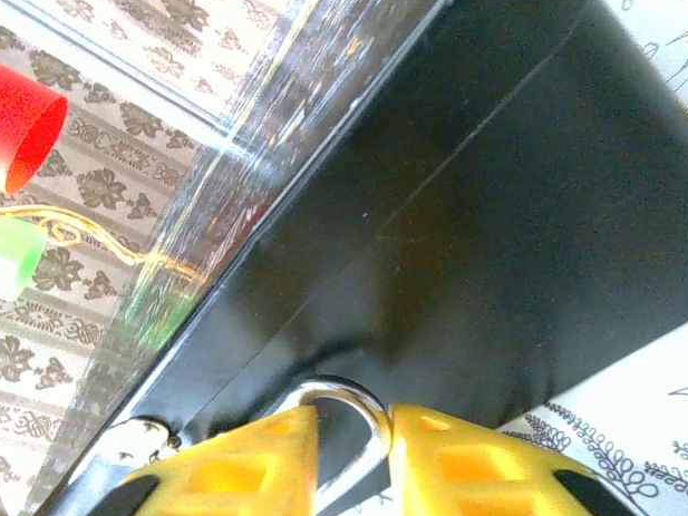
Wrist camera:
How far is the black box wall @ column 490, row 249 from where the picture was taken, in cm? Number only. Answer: 7.5
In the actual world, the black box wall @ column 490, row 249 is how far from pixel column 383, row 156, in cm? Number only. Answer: 2.6
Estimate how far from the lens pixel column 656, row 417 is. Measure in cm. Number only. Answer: 8.7
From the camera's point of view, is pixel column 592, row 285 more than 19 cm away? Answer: no
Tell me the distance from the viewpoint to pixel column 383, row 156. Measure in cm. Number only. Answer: 6.4
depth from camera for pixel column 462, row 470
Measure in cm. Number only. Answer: 7.3
